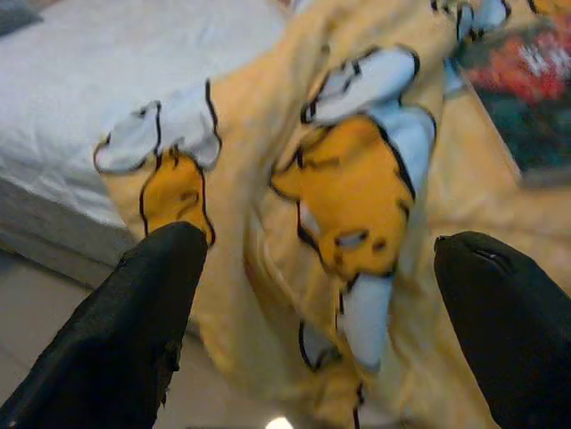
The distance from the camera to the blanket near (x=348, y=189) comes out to 12 inches.
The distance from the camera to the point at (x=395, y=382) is 13 inches.
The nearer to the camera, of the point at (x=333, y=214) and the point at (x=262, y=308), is the point at (x=333, y=214).
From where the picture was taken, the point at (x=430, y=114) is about 13 inches away.
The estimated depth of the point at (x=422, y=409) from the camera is 13 inches.
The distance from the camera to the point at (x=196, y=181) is 16 inches.
